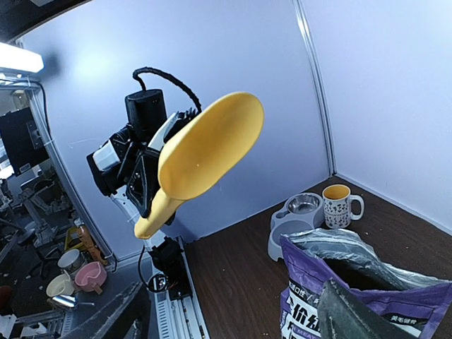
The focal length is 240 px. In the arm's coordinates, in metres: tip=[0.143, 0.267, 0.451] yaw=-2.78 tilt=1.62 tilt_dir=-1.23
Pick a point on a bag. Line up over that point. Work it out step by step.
Bag: at (413, 300)
Where the gripper would land: below the picture
Error right in the picture ≈ 0.156 m
Error up in the picture ≈ 0.048 m
Picture right, in the arm's axes = (cos(yaw), sin(yaw)) = (cos(-2.78), sin(-2.78)) = (-0.935, -0.354)
Picture up, in the arm's axes = (-sin(yaw), cos(yaw)) = (0.354, -0.935)
Move = error right * picture right + error up * picture up = 0.156 * (-0.935, -0.354) + 0.048 * (0.354, -0.935) = (-0.129, -0.100) m
Target = tip + move = (0.143, 0.267) + (-0.129, -0.100) = (0.014, 0.167) m
Distance to move = sqrt((-0.129)^2 + (-0.100)^2) = 0.163 m
Lined up before moving (within 0.02 m)? 0.163 >= 0.02, so no
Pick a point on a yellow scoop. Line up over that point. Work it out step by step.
Yellow scoop: at (207, 147)
Where the gripper would land: below the picture
Error right in the picture ≈ -0.010 m
Error up in the picture ≈ 0.120 m
Picture right, in the arm's axes = (cos(yaw), sin(yaw)) = (cos(-2.78), sin(-2.78)) = (-0.935, -0.354)
Picture up, in the arm's axes = (-sin(yaw), cos(yaw)) = (0.354, -0.935)
Move = error right * picture right + error up * picture up = -0.010 * (-0.935, -0.354) + 0.120 * (0.354, -0.935) = (0.052, -0.109) m
Target = tip + move = (0.143, 0.267) + (0.052, -0.109) = (0.195, 0.158) m
Distance to move = sqrt(0.052^2 + (-0.109)^2) = 0.121 m
Lined up before moving (within 0.02 m)? 0.121 >= 0.02, so no
